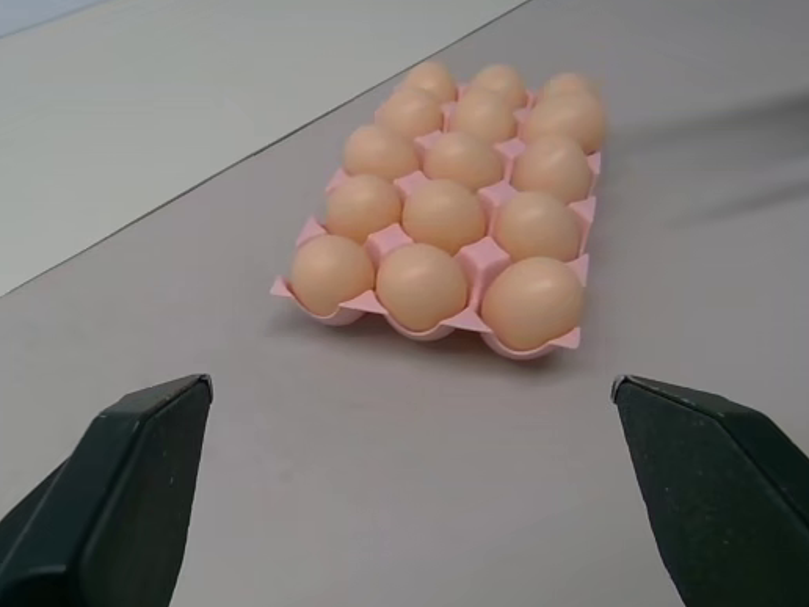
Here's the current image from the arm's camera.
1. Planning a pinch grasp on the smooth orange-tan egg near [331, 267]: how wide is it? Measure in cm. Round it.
4 cm wide.
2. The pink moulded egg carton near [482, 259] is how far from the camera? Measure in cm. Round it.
The camera is 28 cm from the pink moulded egg carton near [482, 259].
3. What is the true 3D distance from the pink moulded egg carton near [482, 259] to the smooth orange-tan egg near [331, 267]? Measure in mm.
Straight line: 68 mm.
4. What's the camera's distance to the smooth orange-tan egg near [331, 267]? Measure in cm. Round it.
Maybe 27 cm.
